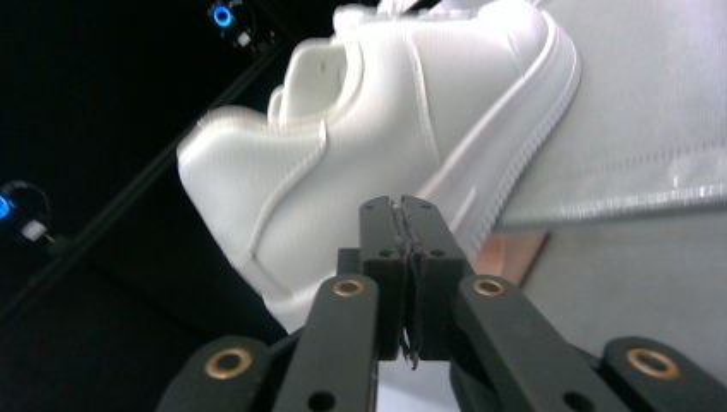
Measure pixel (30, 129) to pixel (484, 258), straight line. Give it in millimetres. 1156
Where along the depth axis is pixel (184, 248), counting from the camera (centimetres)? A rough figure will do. 118
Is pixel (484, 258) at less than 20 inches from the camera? Yes
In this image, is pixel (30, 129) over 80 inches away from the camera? No
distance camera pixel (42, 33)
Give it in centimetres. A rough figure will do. 97
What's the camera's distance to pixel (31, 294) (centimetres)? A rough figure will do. 91
